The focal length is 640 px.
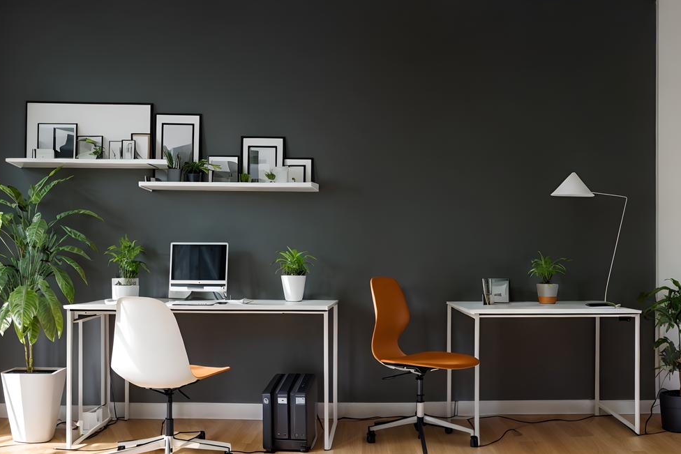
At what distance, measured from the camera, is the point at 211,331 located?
449cm

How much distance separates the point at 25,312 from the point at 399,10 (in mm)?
3067

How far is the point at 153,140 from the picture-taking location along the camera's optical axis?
458 cm

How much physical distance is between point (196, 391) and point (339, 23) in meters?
2.74

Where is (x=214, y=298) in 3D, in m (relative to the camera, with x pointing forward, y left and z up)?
(4.34, 0.83, -0.48)

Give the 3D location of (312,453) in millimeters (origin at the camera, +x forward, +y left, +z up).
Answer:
(3607, 153, -1287)

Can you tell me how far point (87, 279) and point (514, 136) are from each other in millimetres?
3126

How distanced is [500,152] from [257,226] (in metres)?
1.78

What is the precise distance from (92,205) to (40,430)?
4.93 ft

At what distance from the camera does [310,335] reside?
4434mm

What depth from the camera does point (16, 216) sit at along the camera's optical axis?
442 cm

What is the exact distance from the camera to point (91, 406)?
448cm

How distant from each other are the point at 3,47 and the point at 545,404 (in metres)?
4.46

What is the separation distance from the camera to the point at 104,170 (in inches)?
181

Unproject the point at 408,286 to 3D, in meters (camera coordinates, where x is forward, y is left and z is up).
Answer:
(4.42, -0.48, -0.42)

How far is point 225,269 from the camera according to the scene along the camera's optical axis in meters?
4.32

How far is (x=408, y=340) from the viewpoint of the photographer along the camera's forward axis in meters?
4.41

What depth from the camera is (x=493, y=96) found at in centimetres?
447
